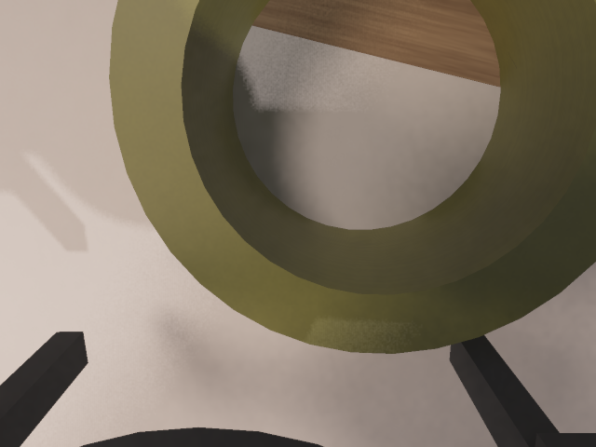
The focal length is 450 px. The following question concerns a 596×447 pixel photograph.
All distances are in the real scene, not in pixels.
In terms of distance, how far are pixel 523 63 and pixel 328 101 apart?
0.051 m

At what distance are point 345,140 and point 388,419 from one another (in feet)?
0.321

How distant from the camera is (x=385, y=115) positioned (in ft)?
0.422

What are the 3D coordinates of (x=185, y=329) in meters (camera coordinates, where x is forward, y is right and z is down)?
(0.151, -0.038, 0.036)

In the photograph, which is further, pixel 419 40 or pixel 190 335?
pixel 190 335

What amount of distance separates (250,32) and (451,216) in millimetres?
75

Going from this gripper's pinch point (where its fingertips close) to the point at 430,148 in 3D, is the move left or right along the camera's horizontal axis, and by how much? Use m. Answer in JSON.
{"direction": "right", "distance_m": 0.047}

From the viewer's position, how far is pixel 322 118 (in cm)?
13.0

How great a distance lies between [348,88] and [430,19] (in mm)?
28

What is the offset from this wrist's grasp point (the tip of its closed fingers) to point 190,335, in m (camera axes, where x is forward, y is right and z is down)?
(0.037, -0.029, 0.007)

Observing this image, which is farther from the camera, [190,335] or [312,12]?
[190,335]

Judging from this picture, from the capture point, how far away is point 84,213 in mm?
142

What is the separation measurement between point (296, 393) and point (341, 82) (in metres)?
0.104

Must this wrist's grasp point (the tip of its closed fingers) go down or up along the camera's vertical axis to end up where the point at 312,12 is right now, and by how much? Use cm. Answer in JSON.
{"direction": "up", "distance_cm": 8.9}

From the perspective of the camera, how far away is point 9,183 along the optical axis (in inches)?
5.55

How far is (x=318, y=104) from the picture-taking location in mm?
129

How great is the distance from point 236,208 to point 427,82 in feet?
0.222

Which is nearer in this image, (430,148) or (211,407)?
(430,148)

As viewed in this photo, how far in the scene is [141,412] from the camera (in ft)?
0.529

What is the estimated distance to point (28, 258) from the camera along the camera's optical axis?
0.484ft

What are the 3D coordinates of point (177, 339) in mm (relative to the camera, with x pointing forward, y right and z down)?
(152, -41, 40)

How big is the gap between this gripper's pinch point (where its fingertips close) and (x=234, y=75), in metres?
0.075

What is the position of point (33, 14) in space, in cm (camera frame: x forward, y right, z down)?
(12.7, -7.5, -6.0)

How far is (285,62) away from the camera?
0.415 ft

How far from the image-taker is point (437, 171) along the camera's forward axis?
132 millimetres
